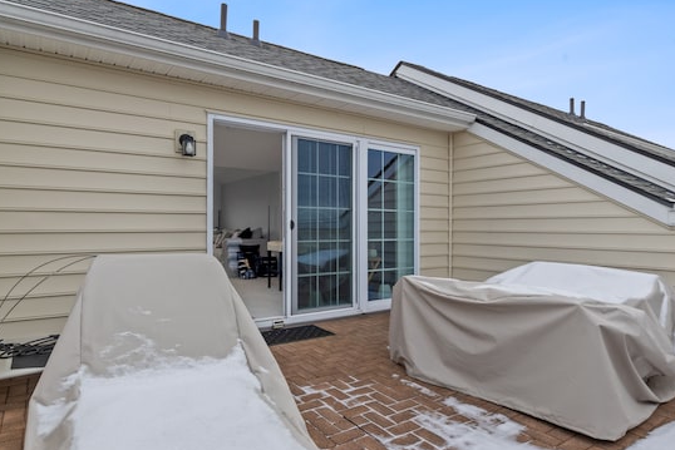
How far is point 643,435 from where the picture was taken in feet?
7.45

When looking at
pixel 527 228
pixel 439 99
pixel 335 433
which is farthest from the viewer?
pixel 439 99

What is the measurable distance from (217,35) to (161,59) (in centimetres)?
190

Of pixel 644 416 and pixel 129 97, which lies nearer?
pixel 644 416

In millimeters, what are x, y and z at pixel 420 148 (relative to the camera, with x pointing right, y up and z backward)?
(1082, 1000, -5422)

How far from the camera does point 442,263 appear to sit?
5732 millimetres

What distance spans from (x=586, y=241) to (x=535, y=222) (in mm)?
586

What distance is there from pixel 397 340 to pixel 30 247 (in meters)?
2.89

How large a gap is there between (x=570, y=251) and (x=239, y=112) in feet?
12.5

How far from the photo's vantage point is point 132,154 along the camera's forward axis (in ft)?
11.6

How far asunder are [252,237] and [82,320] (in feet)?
27.4

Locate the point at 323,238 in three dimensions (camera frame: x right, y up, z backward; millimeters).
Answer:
(-162, -149, -4613)

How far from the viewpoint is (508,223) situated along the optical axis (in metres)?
5.18

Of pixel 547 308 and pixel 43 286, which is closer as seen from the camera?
pixel 547 308

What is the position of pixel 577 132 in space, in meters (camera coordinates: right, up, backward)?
(2.95, 1.15, -5.17)

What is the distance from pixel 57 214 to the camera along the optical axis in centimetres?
322

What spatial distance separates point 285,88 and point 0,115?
2.29m

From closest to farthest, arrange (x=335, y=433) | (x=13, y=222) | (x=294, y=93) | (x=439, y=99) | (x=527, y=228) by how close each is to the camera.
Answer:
1. (x=335, y=433)
2. (x=13, y=222)
3. (x=294, y=93)
4. (x=527, y=228)
5. (x=439, y=99)

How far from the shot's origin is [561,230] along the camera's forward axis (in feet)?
15.3

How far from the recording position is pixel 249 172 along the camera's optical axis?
34.9 ft

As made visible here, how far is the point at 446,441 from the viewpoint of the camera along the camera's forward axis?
218 centimetres

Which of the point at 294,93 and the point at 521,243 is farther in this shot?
the point at 521,243

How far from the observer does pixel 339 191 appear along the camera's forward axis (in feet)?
15.6
